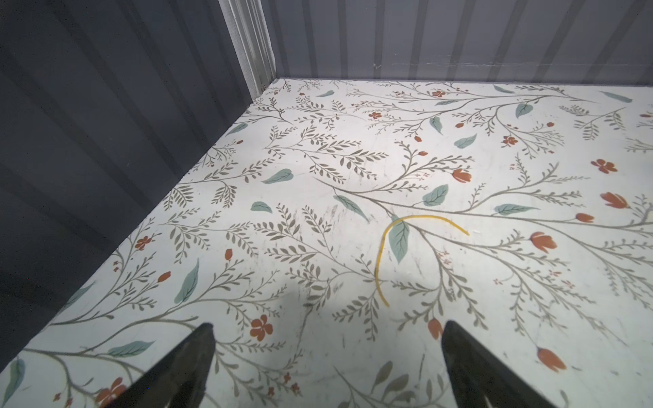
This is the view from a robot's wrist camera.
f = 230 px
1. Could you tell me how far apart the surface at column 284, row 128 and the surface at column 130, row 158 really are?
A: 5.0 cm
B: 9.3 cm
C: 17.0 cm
C
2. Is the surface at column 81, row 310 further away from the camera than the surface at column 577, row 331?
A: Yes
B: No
A
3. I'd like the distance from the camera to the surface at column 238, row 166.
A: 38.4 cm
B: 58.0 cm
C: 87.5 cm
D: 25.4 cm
D
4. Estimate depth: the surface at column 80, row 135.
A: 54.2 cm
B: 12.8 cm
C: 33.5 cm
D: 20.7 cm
D
